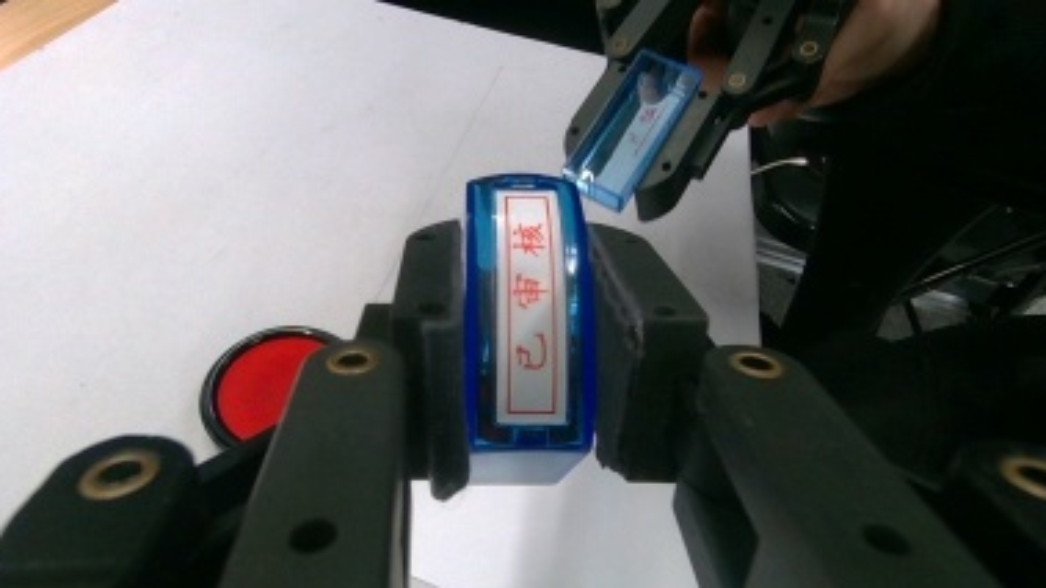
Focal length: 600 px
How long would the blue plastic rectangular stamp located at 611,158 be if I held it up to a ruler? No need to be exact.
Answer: Best guess, 0.05 metres.
